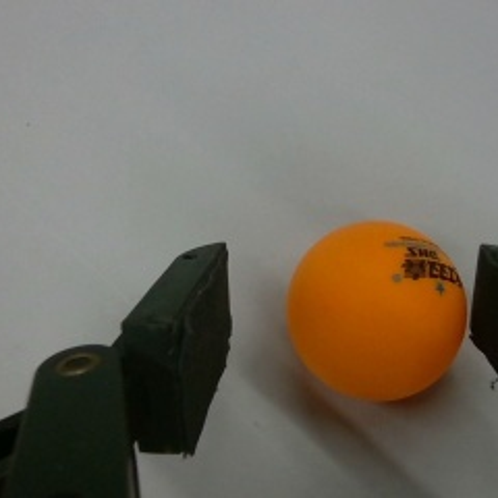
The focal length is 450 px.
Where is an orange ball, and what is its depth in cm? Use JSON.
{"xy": [378, 303], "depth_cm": 8.4}
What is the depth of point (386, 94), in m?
0.151
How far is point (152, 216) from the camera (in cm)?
13.0
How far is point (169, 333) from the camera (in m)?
0.062
